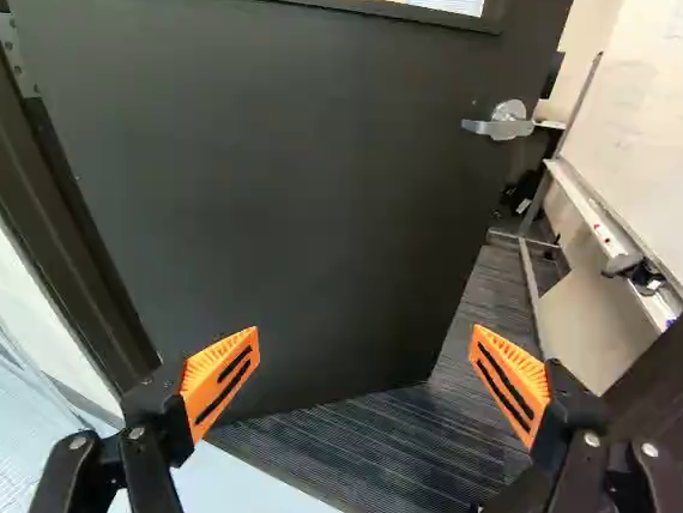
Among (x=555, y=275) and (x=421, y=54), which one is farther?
(x=555, y=275)

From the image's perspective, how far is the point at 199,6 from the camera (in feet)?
1.405

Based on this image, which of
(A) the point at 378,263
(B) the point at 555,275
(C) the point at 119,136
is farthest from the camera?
(B) the point at 555,275

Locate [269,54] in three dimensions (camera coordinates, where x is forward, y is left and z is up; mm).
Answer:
(478, 116, 324)

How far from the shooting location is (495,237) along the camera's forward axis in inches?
90.32

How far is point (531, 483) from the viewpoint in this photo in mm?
443

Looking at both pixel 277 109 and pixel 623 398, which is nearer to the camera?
pixel 623 398

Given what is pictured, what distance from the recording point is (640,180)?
3.068ft

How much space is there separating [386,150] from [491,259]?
5.715 ft

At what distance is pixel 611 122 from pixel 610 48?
1.777 ft

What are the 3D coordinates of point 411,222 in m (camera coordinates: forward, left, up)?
(0.726, -0.178, 0.087)

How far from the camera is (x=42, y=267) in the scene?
55.0 cm

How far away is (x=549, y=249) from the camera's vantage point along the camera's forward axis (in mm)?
2061

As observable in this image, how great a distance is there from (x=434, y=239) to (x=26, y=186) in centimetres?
82.2

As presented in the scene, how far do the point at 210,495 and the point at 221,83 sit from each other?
1151 mm

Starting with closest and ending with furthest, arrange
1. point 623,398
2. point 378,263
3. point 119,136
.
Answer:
1. point 623,398
2. point 119,136
3. point 378,263

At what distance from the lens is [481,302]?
162.9cm

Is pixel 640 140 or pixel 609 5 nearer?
pixel 640 140

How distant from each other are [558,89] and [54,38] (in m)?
3.574

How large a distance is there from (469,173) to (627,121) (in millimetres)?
1008

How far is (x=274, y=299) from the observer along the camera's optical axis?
0.762 m

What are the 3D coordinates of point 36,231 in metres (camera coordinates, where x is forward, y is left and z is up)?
(0.524, 0.537, 0.043)

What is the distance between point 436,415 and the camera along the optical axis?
1.093 m
